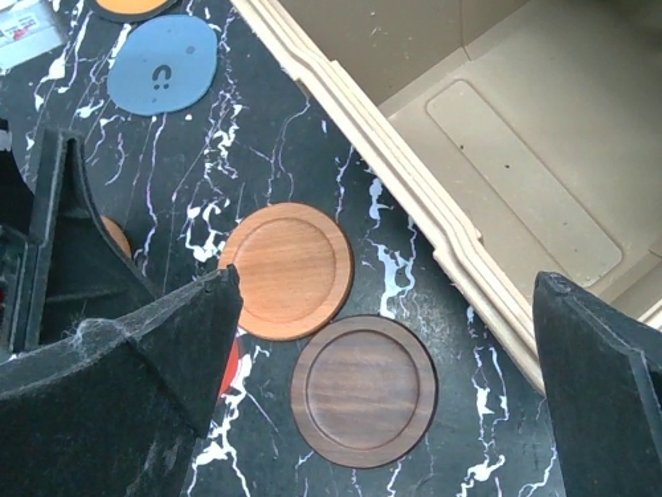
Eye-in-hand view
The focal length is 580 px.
Input: What's the dark brown coaster at (363, 390)'s width in cm? Digits only.
Output: 8.9
Input: What's the 3D distance the grey-blue coaster at (162, 64) to the dark brown coaster at (363, 390) in cm? Digits only.
Output: 28.5
Input: Camera distance of the grey-blue coaster at (162, 64) in cm? Digits only.
Output: 43.3
Input: How far should the jaws open to grab the grey-blue coaster at (162, 64) in cm? Digits only.
Output: 8.3
